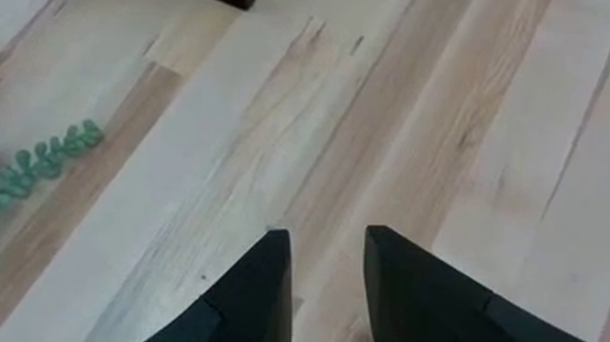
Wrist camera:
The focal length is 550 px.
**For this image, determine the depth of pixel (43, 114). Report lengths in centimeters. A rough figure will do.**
34 cm

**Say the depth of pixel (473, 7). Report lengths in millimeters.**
358 mm

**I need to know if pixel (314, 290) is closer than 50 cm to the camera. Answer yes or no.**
Yes

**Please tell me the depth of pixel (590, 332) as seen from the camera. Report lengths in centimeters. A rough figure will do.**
27 cm

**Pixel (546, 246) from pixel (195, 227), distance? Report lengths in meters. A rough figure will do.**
0.19 m

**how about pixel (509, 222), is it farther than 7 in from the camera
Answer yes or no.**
Yes

